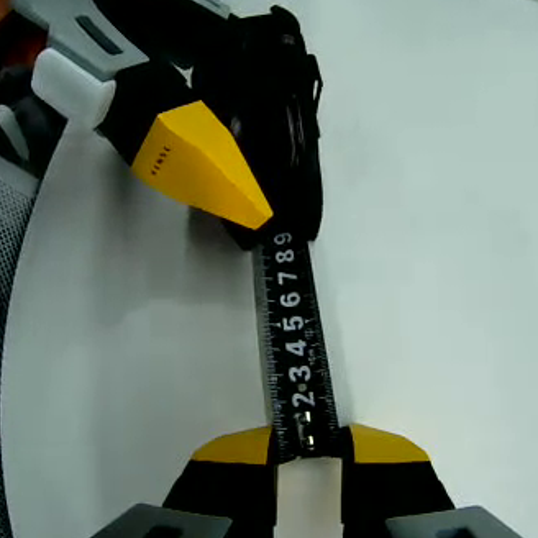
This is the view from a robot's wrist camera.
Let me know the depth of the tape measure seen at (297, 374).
Approx. 0.115 meters
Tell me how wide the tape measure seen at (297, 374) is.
Approx. 0.022 meters
